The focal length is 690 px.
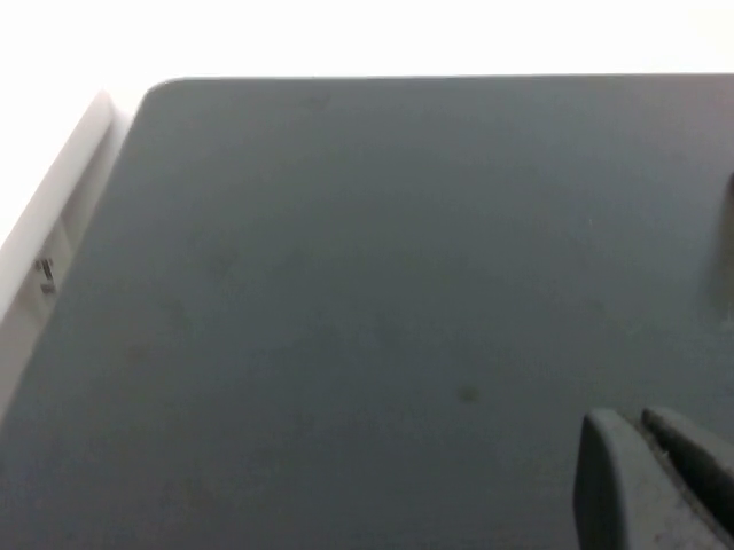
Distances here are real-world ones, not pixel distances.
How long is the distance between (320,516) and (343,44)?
15.62 inches

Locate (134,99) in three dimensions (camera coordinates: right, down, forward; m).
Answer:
(-0.188, -0.158, 0.579)

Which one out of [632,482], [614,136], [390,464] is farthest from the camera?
[614,136]

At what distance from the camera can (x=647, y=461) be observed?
9.1cm

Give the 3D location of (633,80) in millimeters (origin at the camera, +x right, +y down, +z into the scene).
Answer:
(215, -167, 559)

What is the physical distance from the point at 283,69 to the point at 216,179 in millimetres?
161

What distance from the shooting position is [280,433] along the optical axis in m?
0.31

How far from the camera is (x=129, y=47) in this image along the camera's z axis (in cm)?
55.5

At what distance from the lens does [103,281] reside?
37.8cm

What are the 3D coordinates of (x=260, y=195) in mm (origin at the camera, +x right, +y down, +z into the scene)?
(-64, -60, 439)

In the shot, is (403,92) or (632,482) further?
(403,92)

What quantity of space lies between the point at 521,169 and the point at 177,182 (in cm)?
22.5

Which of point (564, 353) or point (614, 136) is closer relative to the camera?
point (564, 353)

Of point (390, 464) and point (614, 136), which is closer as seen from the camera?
point (390, 464)

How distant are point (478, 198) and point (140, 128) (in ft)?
0.80

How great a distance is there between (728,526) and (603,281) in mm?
320

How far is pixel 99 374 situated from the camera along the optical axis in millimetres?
331

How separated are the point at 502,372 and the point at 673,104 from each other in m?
0.31

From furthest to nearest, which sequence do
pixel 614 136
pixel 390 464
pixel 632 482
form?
pixel 614 136
pixel 390 464
pixel 632 482

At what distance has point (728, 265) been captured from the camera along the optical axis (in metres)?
0.40

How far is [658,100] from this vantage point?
1.757ft

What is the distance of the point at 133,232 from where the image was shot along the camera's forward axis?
40.9 cm

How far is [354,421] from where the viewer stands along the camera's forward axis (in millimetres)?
316
